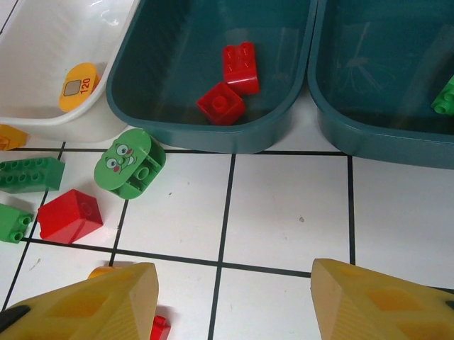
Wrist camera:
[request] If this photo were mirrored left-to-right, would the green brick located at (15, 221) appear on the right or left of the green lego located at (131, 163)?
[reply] right
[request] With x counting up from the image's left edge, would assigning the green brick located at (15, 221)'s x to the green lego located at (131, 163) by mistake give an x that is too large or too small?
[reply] too small
